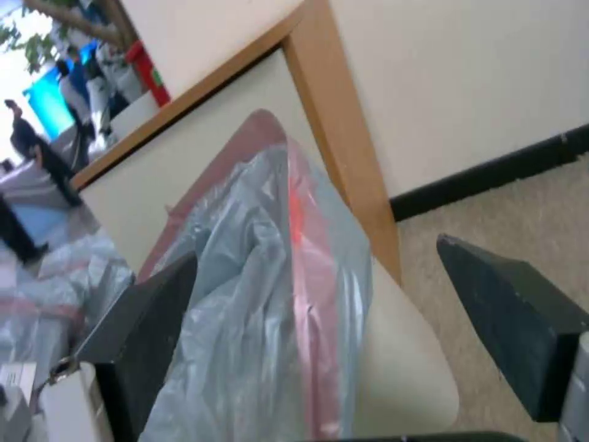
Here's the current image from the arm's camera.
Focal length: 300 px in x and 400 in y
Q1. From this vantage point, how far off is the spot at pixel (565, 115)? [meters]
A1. About 0.500 meters.

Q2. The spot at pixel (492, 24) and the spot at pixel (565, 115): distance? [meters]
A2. About 0.181 meters.

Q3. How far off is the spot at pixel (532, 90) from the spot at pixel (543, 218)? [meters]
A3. About 0.163 meters.

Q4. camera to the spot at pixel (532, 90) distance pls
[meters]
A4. About 0.495 meters.

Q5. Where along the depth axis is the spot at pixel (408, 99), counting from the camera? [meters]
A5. About 0.545 meters.

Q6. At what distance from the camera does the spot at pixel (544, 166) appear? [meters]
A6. About 0.543 meters.

